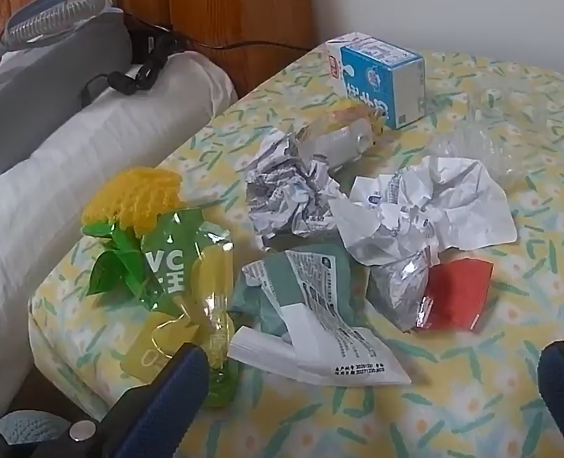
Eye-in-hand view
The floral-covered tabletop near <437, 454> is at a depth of 6 inches.
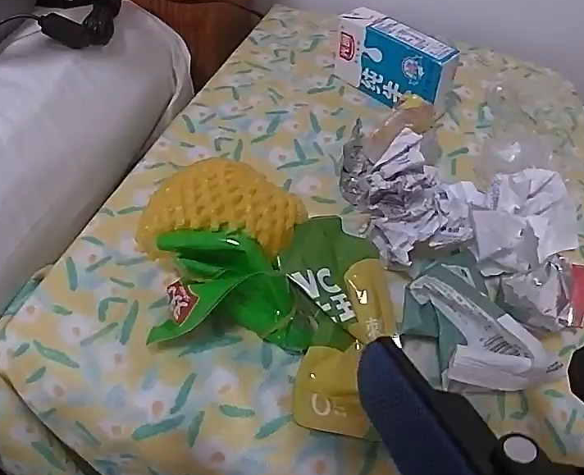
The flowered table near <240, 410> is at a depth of 9 inches.
